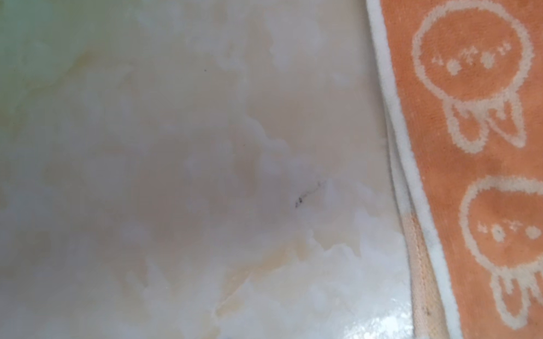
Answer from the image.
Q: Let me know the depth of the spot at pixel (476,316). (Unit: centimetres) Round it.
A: approx. 16 centimetres
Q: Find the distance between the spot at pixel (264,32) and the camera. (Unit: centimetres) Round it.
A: approx. 18 centimetres
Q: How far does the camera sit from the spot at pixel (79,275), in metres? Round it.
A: approx. 0.22 metres
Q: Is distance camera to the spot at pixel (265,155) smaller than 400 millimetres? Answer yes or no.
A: yes
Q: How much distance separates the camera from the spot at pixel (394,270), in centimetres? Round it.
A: approx. 17 centimetres
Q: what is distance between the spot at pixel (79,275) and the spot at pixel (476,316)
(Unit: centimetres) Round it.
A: approx. 20 centimetres
